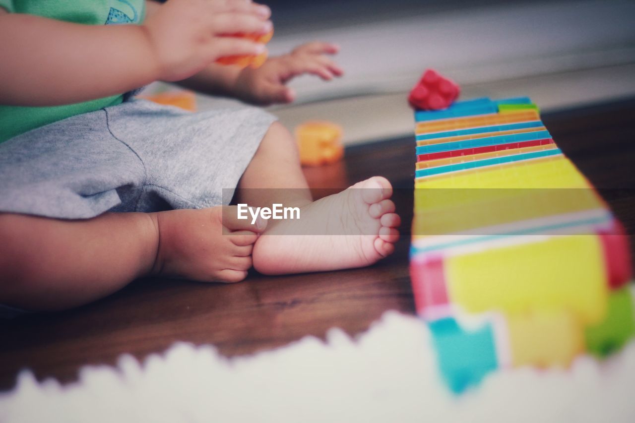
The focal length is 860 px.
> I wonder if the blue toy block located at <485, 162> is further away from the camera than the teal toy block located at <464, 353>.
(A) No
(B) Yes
B
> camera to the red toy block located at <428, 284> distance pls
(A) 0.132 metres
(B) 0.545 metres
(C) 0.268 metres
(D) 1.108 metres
B
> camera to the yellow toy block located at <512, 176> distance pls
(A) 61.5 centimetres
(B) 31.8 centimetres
A
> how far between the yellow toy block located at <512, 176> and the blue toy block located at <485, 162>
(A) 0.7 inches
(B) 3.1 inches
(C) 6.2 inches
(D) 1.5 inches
D
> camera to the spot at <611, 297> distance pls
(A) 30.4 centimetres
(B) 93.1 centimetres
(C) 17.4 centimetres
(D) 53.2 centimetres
D
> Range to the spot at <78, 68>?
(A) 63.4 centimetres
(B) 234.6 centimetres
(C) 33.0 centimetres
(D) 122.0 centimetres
A
